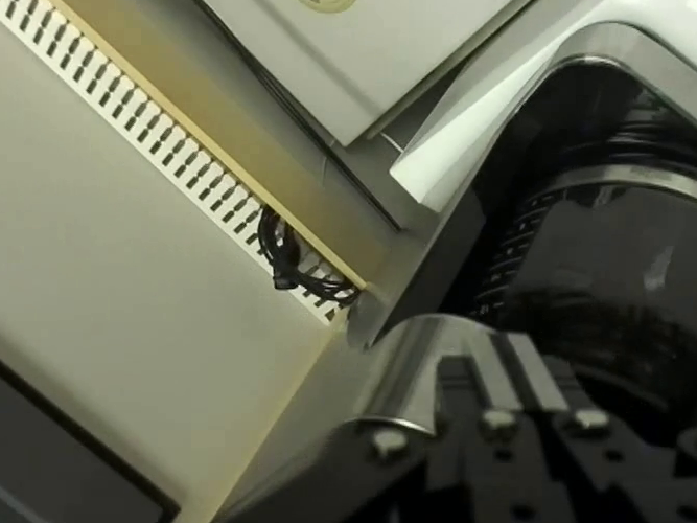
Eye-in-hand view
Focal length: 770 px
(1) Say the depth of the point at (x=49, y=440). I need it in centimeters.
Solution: 45.9 centimeters or so.
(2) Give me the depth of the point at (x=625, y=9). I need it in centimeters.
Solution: About 39.6 centimeters from the camera.
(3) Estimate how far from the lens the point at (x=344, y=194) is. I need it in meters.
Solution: About 0.652 meters from the camera.
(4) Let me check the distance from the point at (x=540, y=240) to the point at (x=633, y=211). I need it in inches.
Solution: It's about 1.7 inches.
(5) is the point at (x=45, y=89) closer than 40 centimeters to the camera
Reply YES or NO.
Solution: NO.
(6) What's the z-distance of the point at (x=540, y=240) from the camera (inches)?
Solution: The depth is 13.6 inches.
